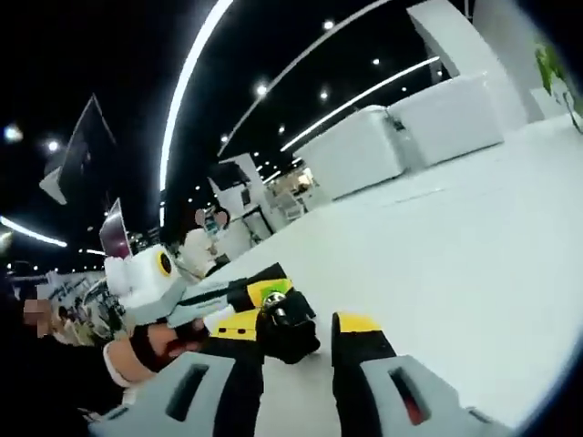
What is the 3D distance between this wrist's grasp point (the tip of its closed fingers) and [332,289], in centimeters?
7.2

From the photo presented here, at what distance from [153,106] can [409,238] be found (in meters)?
2.977

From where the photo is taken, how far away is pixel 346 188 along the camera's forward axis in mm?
787

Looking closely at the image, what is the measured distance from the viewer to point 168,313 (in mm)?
130

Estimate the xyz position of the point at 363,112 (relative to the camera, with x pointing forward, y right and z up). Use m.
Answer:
(0.556, 0.216, 0.364)

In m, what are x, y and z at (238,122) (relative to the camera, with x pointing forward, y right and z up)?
(3.487, -1.277, 2.014)

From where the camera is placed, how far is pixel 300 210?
10.692 ft

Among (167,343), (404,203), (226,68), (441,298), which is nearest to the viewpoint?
(441,298)

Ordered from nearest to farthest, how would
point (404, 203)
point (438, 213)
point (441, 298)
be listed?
point (441, 298), point (438, 213), point (404, 203)

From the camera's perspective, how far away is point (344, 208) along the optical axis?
22.37 inches

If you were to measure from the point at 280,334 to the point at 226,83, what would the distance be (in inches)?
133.31

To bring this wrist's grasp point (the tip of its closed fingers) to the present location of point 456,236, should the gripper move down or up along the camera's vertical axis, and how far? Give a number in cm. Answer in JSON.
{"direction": "up", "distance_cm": 3.7}

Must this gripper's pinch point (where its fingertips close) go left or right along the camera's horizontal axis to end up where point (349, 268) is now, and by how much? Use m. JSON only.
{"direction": "right", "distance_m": 0.049}

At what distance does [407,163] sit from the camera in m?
0.668

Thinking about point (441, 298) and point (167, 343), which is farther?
point (167, 343)

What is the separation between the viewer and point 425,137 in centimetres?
48.1

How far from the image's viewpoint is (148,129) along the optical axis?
1.966 m

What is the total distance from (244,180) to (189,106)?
189.0 centimetres

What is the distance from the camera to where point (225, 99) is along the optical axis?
2.703m

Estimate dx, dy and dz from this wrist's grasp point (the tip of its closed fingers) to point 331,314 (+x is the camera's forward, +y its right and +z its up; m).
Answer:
(0.026, 0.017, -0.030)

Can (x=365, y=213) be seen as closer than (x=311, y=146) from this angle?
Yes

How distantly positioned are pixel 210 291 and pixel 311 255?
18.6cm

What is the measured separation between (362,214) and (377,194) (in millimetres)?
167

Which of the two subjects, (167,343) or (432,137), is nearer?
(167,343)

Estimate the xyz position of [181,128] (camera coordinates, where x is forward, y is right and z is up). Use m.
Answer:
(2.771, -2.182, 1.673)

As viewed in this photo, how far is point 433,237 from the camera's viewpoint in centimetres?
17.7

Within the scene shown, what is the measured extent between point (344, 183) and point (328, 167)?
9.7 centimetres
